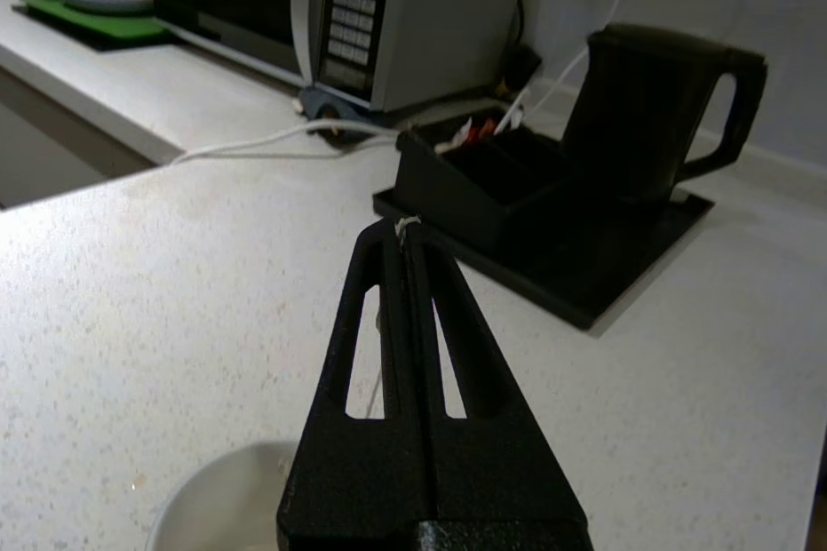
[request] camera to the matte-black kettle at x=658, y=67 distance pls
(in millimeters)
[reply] Roughly 560 mm
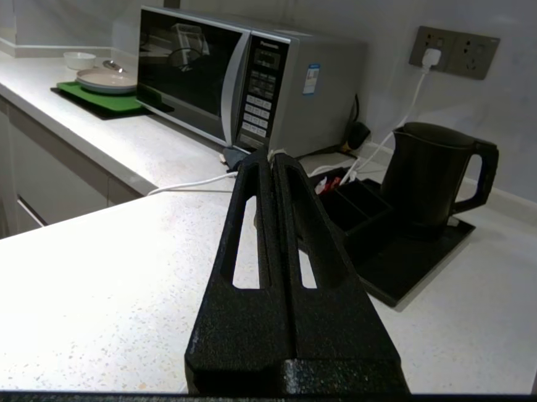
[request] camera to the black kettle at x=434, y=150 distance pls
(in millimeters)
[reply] Roughly 676 mm
